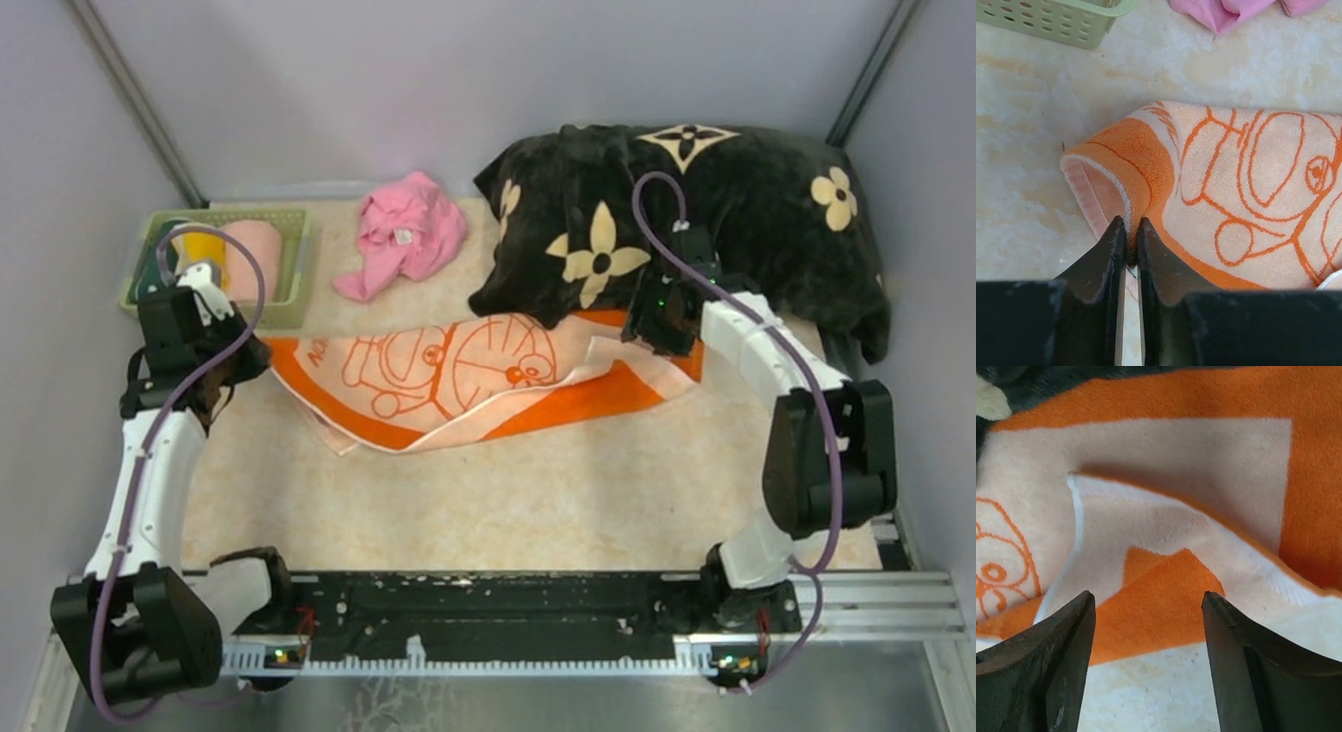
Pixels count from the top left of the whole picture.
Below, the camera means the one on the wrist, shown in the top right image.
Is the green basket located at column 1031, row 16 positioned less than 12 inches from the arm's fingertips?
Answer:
yes
